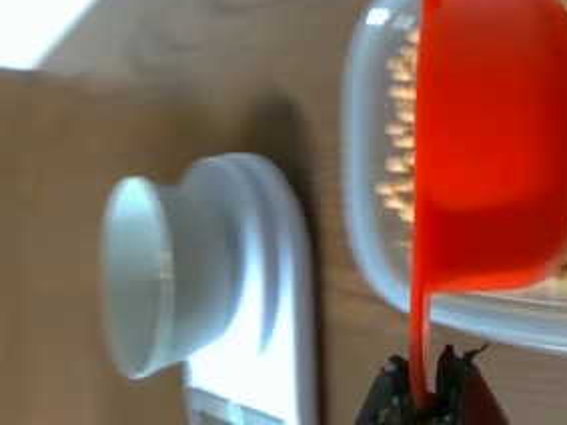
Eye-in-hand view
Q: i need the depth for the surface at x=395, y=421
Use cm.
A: Somewhere near 8.1cm.
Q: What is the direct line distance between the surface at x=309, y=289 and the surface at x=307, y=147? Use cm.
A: Roughly 8.7cm.
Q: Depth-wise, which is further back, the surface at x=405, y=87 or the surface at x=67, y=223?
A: I think the surface at x=67, y=223.
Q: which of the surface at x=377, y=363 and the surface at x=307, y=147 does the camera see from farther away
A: I'd go with the surface at x=307, y=147.
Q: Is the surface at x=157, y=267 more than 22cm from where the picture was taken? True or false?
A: True
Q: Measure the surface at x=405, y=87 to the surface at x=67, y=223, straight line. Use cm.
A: Looks like 76.3cm.
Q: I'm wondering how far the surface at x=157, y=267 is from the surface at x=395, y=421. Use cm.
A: I'd say 40.1cm.
